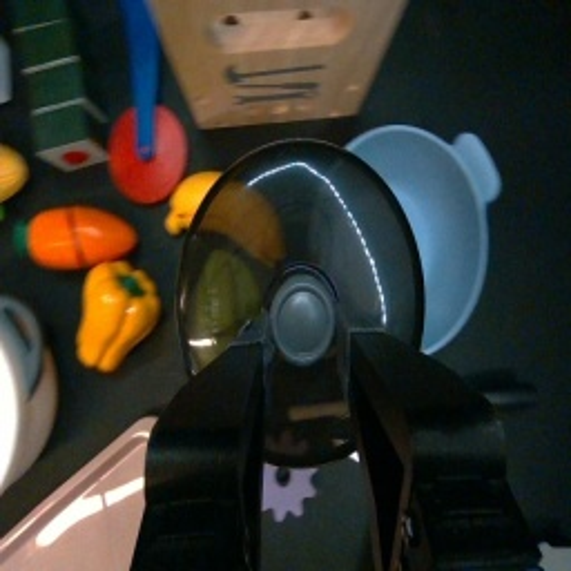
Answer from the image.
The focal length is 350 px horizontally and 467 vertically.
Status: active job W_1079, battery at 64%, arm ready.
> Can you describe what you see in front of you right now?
My gripper is holding a clear, dark-rimmed lid by its grey knob above a dark surface. Around it are toy-like vegetables, a pale blue bowl-shaped container with a handle, a wooden box and a red and blue utensil. A pinkish tray and part of a white container are at the lower left.
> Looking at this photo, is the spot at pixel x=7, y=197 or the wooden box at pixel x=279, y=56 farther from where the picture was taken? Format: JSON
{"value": "spot at pixel x=7, y=197"}
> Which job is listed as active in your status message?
The active job is W_1079.
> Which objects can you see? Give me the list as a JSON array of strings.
["clear lid with a grey knob", "pale blue container with a handle", "wooden box", "red and blue utensil", "orange carrot-like toy", "yellow bell pepper", "pinkish tray", "light purple gear-shaped piece", "white container", "green block-like object with a red dot"]
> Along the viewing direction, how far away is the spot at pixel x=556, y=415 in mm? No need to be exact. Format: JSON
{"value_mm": 302}
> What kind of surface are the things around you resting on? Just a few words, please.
A dark, nearly black surface
